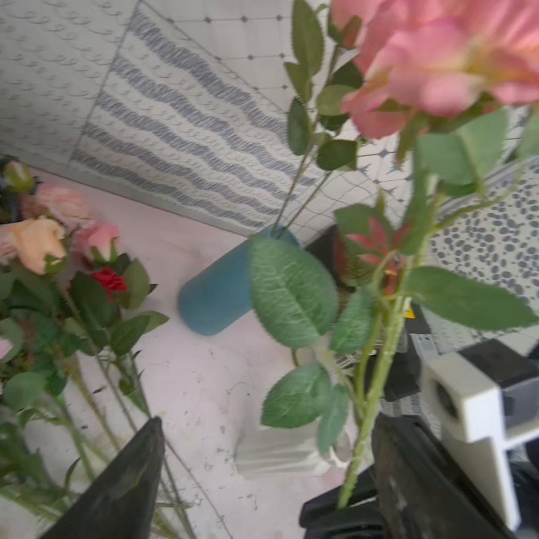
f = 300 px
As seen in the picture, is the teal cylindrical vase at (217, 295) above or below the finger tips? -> above
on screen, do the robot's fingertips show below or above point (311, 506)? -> above
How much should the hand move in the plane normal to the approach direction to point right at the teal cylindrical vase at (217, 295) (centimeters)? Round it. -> left by 7 cm; down by 15 cm
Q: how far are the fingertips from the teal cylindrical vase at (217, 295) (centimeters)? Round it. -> 35 cm
